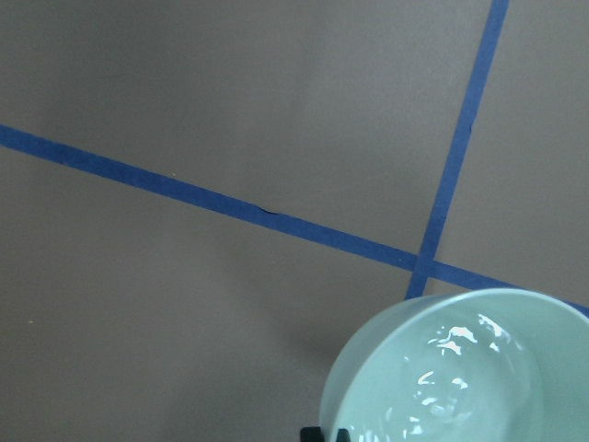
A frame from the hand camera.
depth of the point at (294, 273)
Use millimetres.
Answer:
Maybe 235 millimetres.
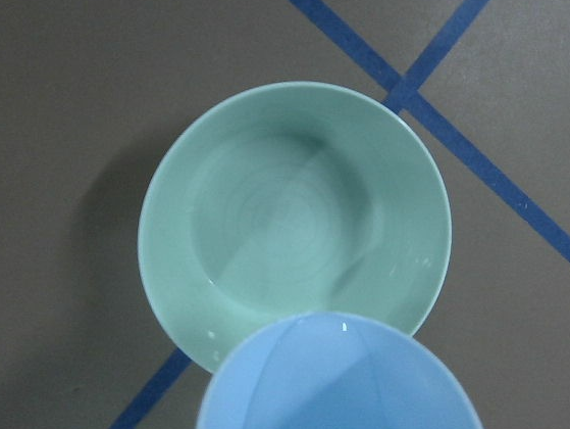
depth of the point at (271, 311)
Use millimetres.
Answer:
Maybe 217 millimetres.
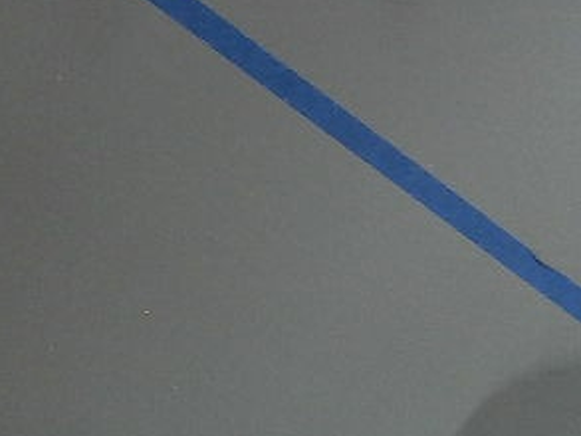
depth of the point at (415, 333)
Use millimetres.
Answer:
Maybe 316 millimetres.
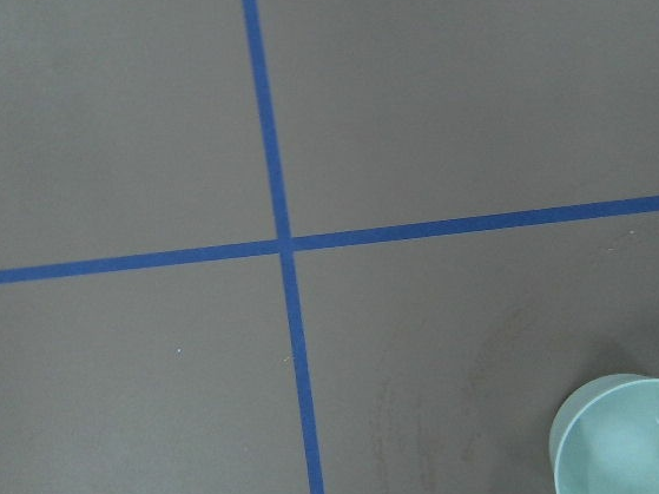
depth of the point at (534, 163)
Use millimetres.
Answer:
Maybe 369 millimetres.
